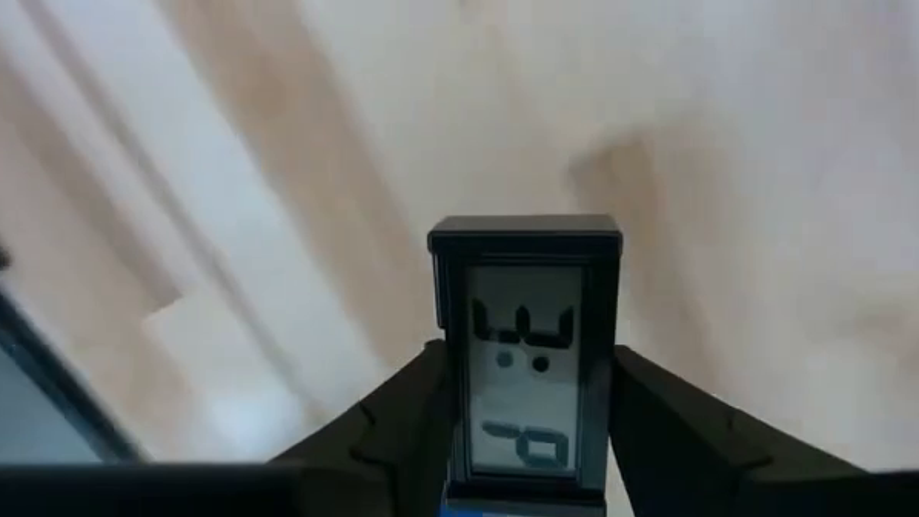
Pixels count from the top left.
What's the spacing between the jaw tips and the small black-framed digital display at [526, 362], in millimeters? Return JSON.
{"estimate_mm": 12}
